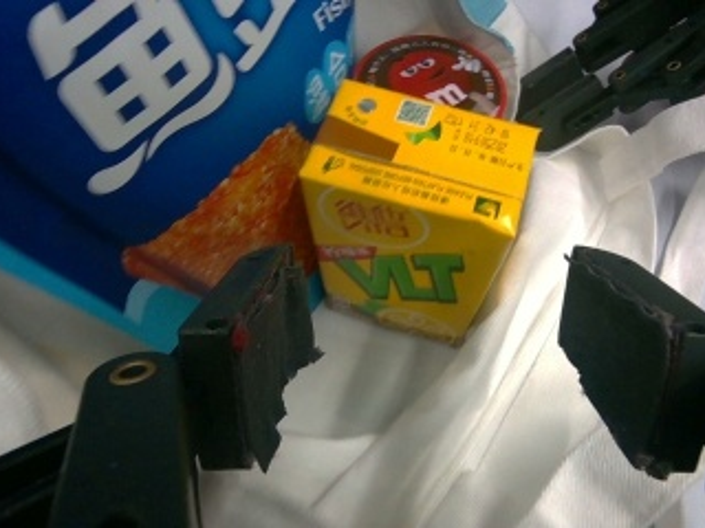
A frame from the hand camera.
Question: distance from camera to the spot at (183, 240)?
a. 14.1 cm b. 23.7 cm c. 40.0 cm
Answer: a

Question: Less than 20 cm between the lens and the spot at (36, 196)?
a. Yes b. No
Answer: a

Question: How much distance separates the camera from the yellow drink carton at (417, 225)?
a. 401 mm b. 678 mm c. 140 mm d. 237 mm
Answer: c

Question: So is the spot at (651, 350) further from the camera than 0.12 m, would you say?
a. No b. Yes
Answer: a

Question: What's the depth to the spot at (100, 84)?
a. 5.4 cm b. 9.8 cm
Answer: b

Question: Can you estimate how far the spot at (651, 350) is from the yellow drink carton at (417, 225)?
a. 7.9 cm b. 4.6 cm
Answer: a

